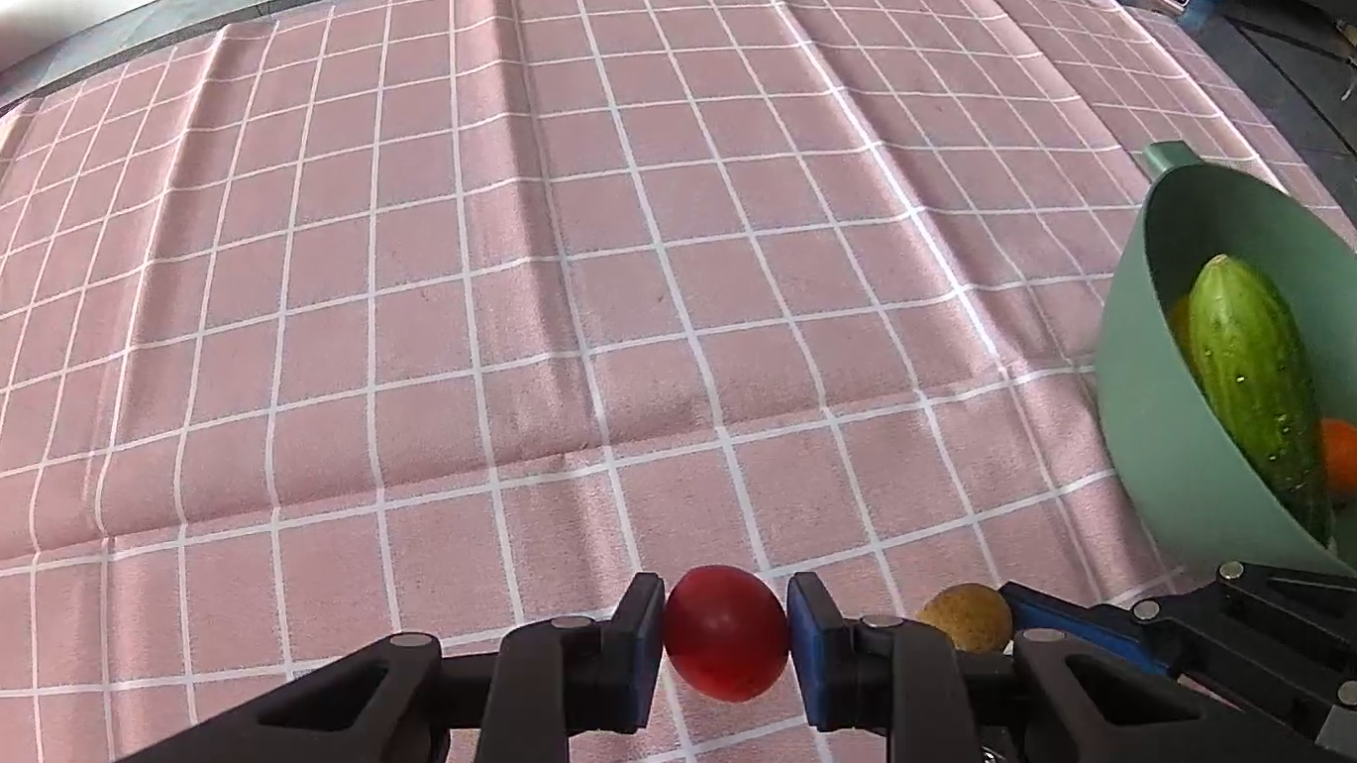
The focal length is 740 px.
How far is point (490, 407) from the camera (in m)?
0.23
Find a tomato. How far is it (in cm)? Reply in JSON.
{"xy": [727, 632], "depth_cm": 13.6}
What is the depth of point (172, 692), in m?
0.17
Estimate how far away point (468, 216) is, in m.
0.28
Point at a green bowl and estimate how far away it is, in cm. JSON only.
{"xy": [1195, 490], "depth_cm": 20.3}
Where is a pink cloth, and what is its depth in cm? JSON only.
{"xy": [678, 271], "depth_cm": 27.8}
